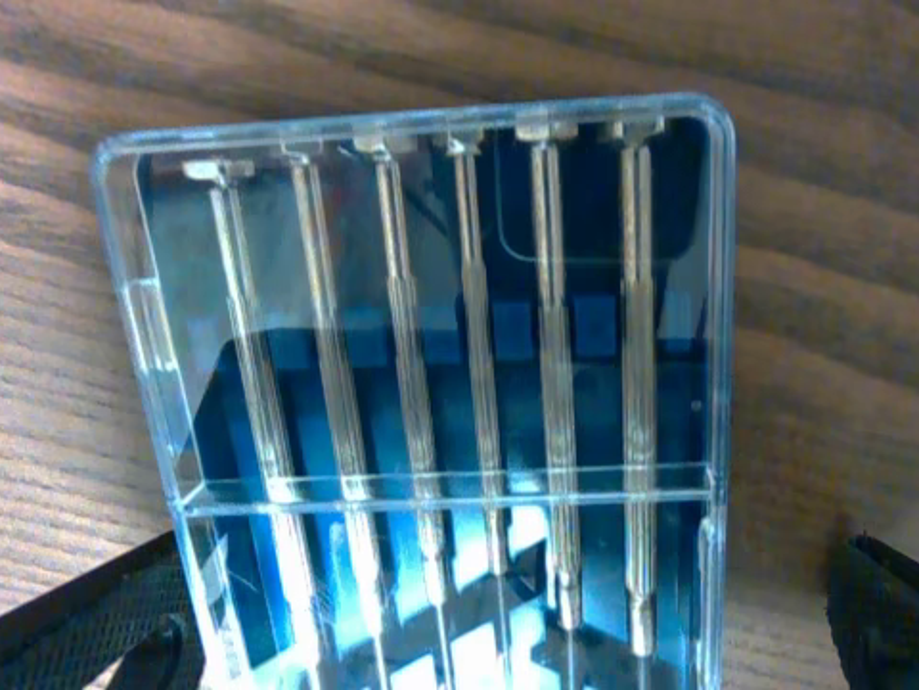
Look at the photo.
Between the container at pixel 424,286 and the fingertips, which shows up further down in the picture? The fingertips are further down in the picture.
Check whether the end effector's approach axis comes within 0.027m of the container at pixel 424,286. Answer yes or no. No
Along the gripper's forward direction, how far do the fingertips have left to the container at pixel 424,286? That'd be 0.7cm.
